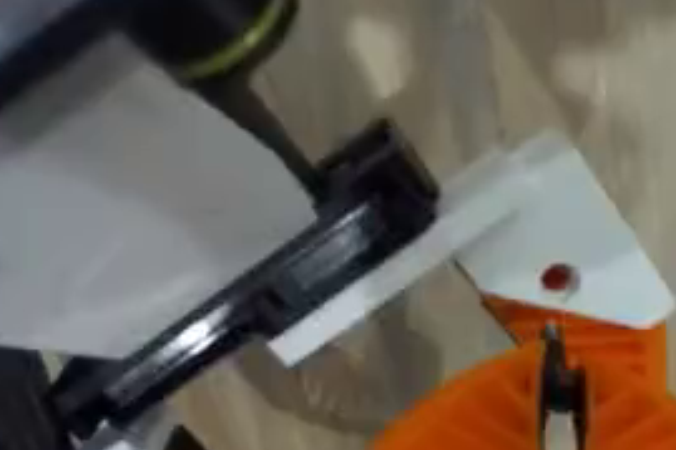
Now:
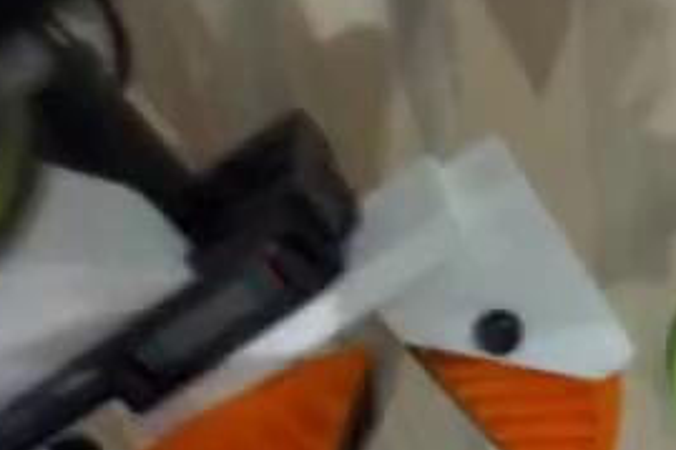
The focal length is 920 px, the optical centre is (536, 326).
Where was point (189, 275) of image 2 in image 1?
[317, 218]
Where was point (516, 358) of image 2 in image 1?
[574, 305]
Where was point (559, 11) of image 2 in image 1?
[587, 68]
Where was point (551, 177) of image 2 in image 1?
hidden
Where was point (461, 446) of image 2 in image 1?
out of view
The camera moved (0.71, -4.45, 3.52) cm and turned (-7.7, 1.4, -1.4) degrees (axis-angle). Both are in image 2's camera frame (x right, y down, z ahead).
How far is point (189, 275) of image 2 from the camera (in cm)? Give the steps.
Same point in image 1: (317, 218)
Lens distortion: small
Corrected for the turn = (317, 218) rotated by (7.7, -1.4, 1.4) degrees = (291, 83)
Parallax in y = 83 − 275 = -192 px
Pixels from centre = 83 − 326 = -243 px
Depth = (focal length × move down − pixels from centre × move ahead) ÷ parallax = (920 × (-4.45) − (-243) × 3.52) ÷ (-192) = (-4094 − (-855.36)) ÷ (-192) = -3238.64 ÷ (-192) = 16.9 cm
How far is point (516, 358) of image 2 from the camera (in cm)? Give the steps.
Same point in image 1: (574, 305)
Lens distortion: small
Corrected for the turn = (574, 305) rotated by (7.7, -1.4, 1.4) degrees = (554, 181)
Parallax in y = 181 − 358 = -177 px
Pixels from centre = 181 − 326 = -145 px
Depth = (focal length × move down − pixels from centre × move ahead) ÷ parallax = (920 × (-4.45) − (-145) × 3.52) ÷ (-177) = (-4094 − (-510.4)) ÷ (-177) = -3583.6 ÷ (-177) = 20.2 cm
